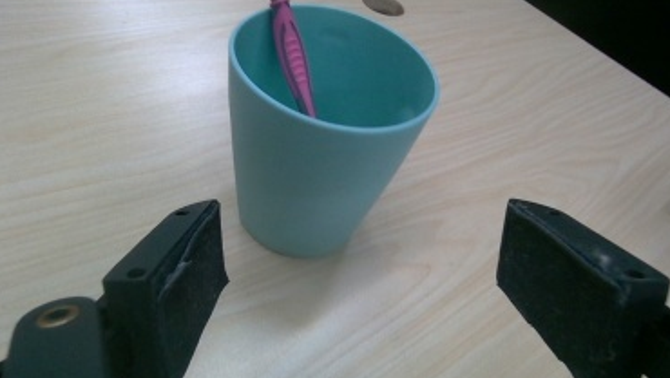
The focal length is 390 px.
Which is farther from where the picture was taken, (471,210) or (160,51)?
(160,51)

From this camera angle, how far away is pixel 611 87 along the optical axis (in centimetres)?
44.6

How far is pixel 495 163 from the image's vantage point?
306 millimetres

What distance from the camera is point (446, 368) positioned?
193 mm

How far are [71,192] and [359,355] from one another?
171mm

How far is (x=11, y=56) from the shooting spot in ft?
0.841

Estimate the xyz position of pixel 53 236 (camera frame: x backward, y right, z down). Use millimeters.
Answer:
(-186, -138, 23)

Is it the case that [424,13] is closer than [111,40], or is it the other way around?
[111,40]

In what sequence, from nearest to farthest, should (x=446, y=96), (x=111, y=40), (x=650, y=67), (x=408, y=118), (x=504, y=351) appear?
(x=408, y=118)
(x=504, y=351)
(x=111, y=40)
(x=446, y=96)
(x=650, y=67)

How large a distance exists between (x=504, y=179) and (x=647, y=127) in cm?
22.5

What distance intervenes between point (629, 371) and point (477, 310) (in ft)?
0.520

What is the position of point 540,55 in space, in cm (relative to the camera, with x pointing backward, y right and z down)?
(-45.7, 23.4, -15.2)

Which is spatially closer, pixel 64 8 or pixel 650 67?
pixel 64 8

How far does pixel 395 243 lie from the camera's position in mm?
235

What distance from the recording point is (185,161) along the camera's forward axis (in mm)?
235

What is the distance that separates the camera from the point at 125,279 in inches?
2.46

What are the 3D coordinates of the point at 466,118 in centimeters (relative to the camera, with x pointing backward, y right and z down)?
(-33.7, 11.1, -5.9)

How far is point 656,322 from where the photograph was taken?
0.212 ft

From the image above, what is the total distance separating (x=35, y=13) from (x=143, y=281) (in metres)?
0.335

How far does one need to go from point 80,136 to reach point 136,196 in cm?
5.7

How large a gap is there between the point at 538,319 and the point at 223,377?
13.3 cm

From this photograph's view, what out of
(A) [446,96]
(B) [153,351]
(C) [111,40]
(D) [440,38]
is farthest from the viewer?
(D) [440,38]

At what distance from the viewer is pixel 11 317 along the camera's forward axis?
0.159 meters
